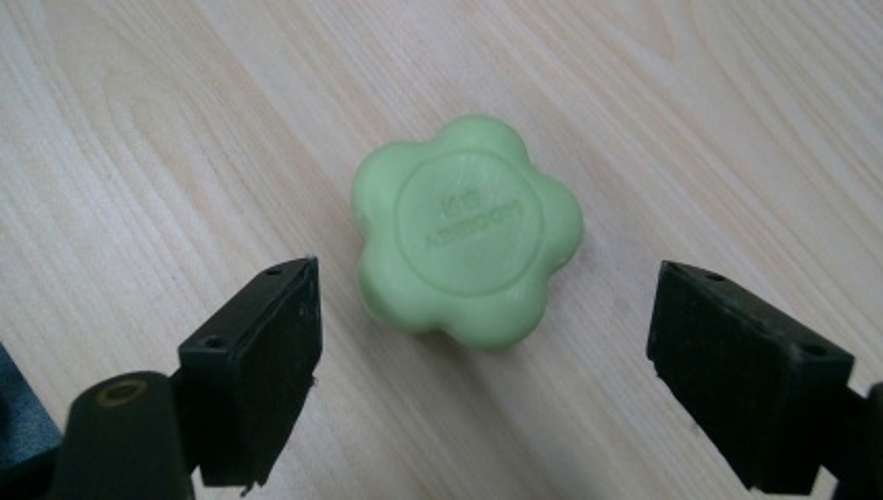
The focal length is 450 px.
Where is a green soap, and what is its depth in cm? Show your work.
Location: (469, 221)
Opposite edges: (467, 117), (467, 344)
Span in pixels = 344 − 117 = 227 px
Physical span ≈ 6.2 cm
Distance = focal length × physical span ÷ span in pixels = 450 × 6.2 ÷ 227 = 12.3 cm
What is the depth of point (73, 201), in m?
0.14
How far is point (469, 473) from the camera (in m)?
0.14
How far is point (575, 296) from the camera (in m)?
0.15
